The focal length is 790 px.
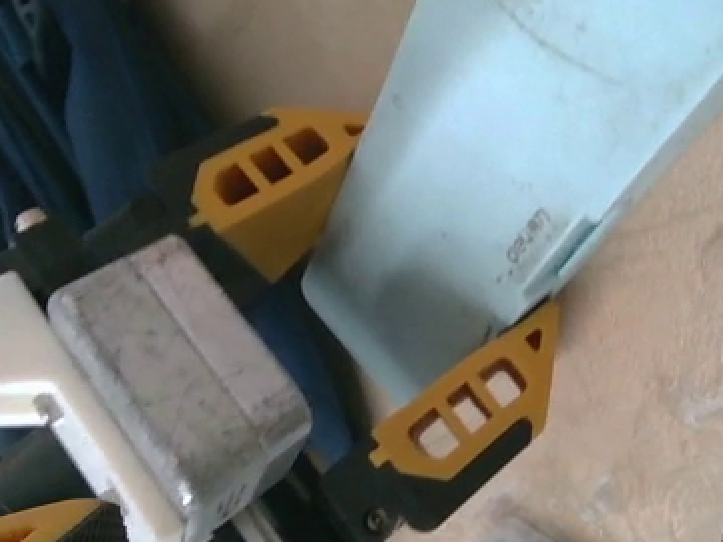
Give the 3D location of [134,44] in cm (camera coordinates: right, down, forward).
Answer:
(-8.0, -8.0, 28.2)

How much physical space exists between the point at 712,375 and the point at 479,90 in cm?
9.1

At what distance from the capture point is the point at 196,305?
162 mm

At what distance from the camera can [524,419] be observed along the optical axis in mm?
189

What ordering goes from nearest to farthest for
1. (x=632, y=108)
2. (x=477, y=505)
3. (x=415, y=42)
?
(x=632, y=108)
(x=415, y=42)
(x=477, y=505)

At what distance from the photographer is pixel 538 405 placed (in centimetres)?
19.2

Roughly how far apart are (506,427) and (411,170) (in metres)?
0.07

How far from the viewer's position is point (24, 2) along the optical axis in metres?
0.27

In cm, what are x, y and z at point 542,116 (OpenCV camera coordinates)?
(3.8, -3.2, 16.2)

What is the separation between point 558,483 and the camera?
25.2cm

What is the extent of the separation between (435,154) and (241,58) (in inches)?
4.59

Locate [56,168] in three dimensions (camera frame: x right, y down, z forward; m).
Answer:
(-0.110, -0.037, 0.293)

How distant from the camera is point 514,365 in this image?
19.3 centimetres

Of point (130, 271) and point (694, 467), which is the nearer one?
point (130, 271)

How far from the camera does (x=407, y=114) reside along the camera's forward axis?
191 millimetres

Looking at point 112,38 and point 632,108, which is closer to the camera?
point 632,108

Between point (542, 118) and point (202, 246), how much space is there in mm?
90

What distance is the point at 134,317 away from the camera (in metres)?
0.16

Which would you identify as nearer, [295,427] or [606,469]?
[295,427]

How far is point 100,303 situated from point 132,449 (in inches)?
1.14

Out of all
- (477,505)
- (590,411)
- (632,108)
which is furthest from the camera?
(477,505)

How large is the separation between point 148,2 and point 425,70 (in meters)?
0.17

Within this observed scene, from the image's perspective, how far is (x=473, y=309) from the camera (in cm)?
20.4
